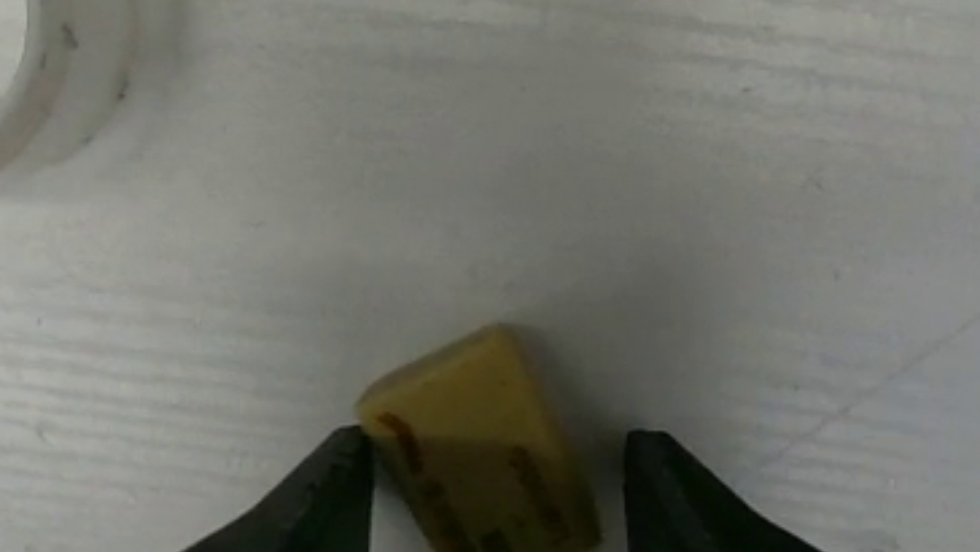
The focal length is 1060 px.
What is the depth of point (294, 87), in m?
0.142
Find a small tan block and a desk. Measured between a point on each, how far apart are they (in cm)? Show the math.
Small tan block: at (485, 502), depth ≈ 14.1 cm
Desk: at (903, 259), depth ≈ 14.4 cm
Difference in the image plane ≈ 6.5 cm
Depth difference = 14.4 − 14.1 = 0.3 cm
Straight-line distance = √(difference in the image plane² + depth difference²) = √(6.5² + 0.3²) = 6.5 cm
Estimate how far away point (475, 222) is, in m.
0.145
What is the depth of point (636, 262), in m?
0.145
